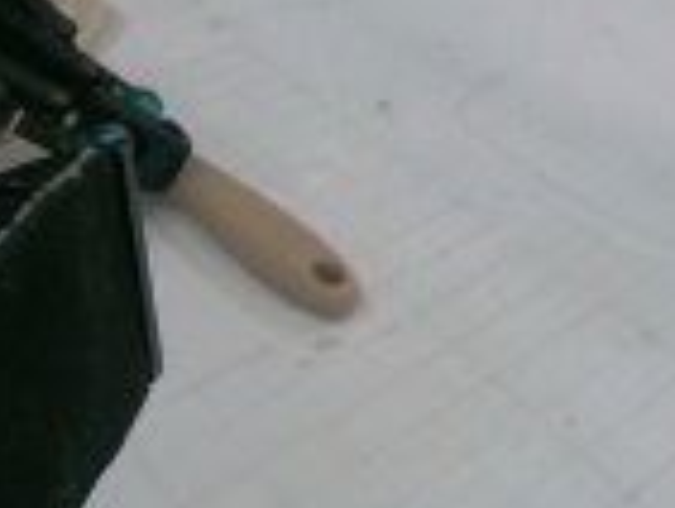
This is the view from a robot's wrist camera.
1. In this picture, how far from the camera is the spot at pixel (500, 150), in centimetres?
Around 41.6 cm
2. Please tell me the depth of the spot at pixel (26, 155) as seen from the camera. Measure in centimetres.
Around 46.0 cm
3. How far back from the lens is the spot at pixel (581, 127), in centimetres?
Around 42.0 cm
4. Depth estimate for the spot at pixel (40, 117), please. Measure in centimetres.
Around 37.9 cm
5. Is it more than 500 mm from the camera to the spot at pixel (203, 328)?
Nope
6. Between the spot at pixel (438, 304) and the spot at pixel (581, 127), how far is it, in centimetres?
Around 11.8 cm
